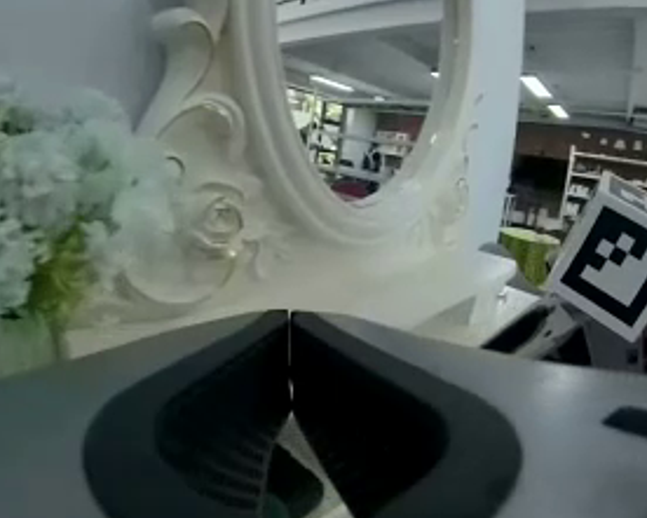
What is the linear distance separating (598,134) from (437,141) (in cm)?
655.1

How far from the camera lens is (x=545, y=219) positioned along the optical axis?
19.127 feet

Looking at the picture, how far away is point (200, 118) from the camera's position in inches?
10.16

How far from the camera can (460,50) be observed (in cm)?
56.0

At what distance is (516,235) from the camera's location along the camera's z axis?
3299 mm

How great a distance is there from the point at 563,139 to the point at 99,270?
7.041m

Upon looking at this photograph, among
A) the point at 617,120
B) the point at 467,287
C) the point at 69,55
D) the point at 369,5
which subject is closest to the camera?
the point at 69,55

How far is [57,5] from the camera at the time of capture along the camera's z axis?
0.180 metres

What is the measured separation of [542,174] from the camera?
18.668 feet

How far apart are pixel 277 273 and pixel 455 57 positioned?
1.688 feet

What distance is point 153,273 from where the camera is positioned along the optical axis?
0.940 feet

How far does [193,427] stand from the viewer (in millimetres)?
76

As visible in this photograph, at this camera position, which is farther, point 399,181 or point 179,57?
point 399,181

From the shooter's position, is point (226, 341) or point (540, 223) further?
point (540, 223)

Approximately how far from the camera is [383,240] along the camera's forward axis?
0.516 m

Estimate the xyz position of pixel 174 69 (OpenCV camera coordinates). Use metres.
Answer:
(-0.122, -0.149, 0.242)

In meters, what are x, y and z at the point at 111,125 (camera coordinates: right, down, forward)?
(-0.114, -0.066, 0.160)

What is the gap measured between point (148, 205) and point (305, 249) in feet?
0.834

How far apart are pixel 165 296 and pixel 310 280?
189 mm

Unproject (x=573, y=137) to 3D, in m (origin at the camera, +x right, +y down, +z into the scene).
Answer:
(4.371, -1.805, 5.291)

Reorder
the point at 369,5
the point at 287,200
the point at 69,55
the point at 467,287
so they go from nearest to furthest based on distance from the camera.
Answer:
the point at 69,55, the point at 287,200, the point at 467,287, the point at 369,5

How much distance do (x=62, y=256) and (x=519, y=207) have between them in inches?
271.14

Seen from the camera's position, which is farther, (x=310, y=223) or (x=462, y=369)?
(x=310, y=223)
